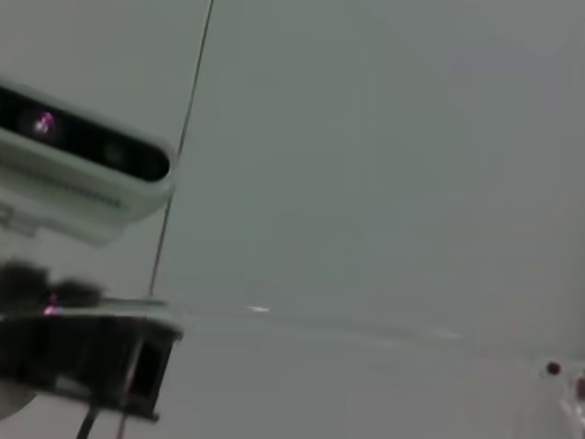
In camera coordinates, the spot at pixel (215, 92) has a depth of 72.5 centimeters.
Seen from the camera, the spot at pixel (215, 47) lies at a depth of 72.7 centimeters.
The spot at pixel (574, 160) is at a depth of 76.3 centimeters.
